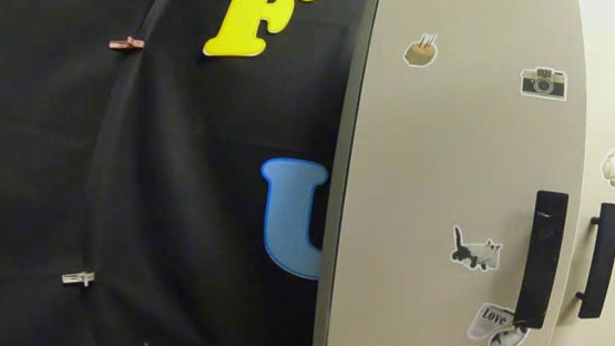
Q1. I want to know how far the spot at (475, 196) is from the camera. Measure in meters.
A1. 0.281 meters

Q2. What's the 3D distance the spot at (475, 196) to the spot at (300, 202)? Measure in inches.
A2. 21.8 inches

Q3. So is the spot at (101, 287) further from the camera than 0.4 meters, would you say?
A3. yes

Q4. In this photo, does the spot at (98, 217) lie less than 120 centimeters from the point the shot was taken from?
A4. yes

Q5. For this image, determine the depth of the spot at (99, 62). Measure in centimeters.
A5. 82.4 centimeters

